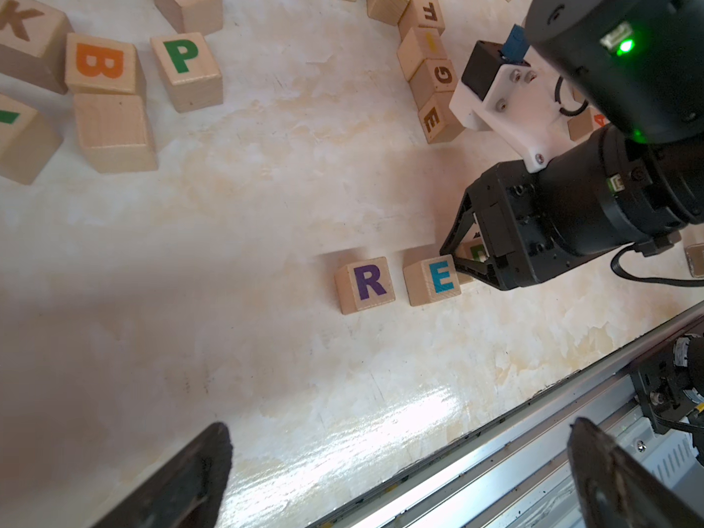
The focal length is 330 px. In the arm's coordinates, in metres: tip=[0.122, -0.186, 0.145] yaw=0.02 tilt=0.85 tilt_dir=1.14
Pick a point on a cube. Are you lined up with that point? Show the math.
Cube: at (18, 30)
Going straight down, the gripper lands at: (300, 386)
Gap right in the picture ≈ -0.157 m
Gap up in the picture ≈ 0.166 m
Picture right, in the arm's axes = (cos(yaw), sin(yaw)) = (cos(0.02), sin(0.02)) = (1.000, 0.020)
Picture up, in the arm's axes = (-sin(yaw), cos(yaw)) = (-0.020, 1.000)
Move = gap right * picture right + gap up * picture up = -0.157 * (1.000, 0.020) + 0.166 * (-0.020, 1.000) = (-0.160, 0.163) m
Target = tip + move = (0.122, -0.186) + (-0.160, 0.163) = (-0.038, -0.023) m
Length of the move = sqrt((-0.160)^2 + 0.163^2) = 0.228 m
Lined up (within 0.02 m)? 0.228 >= 0.02, so no
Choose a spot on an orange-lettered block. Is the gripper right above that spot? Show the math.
Orange-lettered block: at (104, 69)
Going straight down, the gripper lands at: (300, 386)
Gap right in the picture ≈ -0.121 m
Gap up in the picture ≈ 0.158 m
Picture right, in the arm's axes = (cos(yaw), sin(yaw)) = (cos(0.02), sin(0.02)) = (1.000, 0.020)
Picture up, in the arm's axes = (-sin(yaw), cos(yaw)) = (-0.020, 1.000)
Move = gap right * picture right + gap up * picture up = -0.121 * (1.000, 0.020) + 0.158 * (-0.020, 1.000) = (-0.124, 0.156) m
Target = tip + move = (0.122, -0.186) + (-0.124, 0.156) = (-0.002, -0.030) m
Length of the move = sqrt((-0.124)^2 + 0.156^2) = 0.199 m
Lined up (within 0.02 m)? 0.199 >= 0.02, so no
